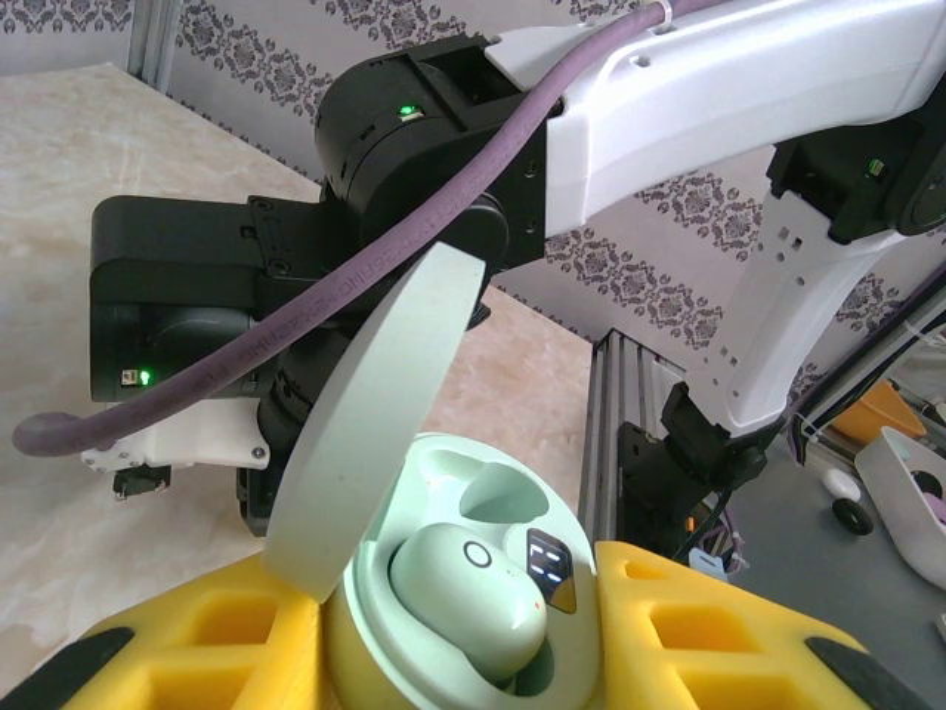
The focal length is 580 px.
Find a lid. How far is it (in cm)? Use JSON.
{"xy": [362, 425], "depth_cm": 6.8}
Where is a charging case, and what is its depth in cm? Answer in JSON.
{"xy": [365, 481], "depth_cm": 6.8}
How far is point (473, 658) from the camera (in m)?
0.069
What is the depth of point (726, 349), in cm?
42.3
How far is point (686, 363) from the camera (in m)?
0.819
